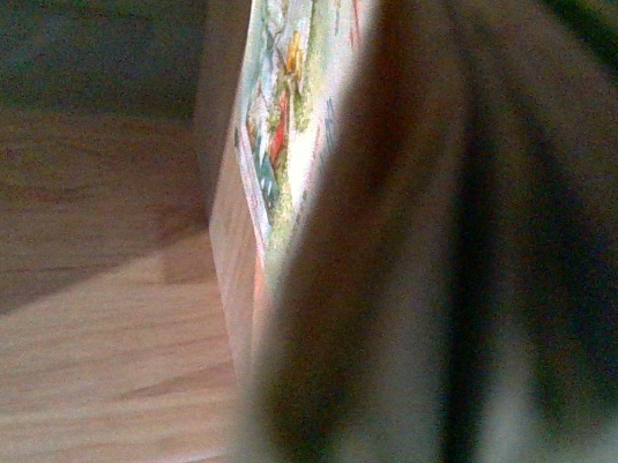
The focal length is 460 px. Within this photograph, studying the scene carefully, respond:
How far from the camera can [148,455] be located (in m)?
0.242

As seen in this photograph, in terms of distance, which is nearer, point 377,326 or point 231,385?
point 377,326

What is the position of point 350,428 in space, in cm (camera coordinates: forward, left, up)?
(9.0, -0.8, -3.9)

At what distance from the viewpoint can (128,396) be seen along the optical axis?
26.0cm

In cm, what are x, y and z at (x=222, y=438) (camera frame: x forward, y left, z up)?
(25.8, 4.9, -11.7)

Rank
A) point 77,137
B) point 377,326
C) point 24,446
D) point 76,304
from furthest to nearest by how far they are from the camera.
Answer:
point 77,137 > point 76,304 > point 24,446 > point 377,326

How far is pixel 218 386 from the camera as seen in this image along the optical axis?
27.8 centimetres

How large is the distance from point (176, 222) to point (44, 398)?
6.12 inches

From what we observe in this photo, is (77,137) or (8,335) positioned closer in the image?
(8,335)

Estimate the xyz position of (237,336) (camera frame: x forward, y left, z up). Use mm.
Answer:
(281, 44, -64)

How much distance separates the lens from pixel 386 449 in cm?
8.4

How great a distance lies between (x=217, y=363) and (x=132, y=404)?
54 mm

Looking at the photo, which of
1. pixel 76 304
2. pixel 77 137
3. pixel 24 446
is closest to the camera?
pixel 24 446

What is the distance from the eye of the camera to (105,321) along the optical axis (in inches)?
11.37

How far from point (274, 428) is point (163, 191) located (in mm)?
294

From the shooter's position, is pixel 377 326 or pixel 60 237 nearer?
pixel 377 326

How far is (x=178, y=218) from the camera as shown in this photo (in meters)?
0.367

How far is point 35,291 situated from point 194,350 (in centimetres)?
10.7

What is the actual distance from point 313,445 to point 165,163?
14.90 inches

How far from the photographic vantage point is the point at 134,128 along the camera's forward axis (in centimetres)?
43.1

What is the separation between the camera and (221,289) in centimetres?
32.5

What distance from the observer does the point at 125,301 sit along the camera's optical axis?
302mm

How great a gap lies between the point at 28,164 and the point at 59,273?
0.379ft
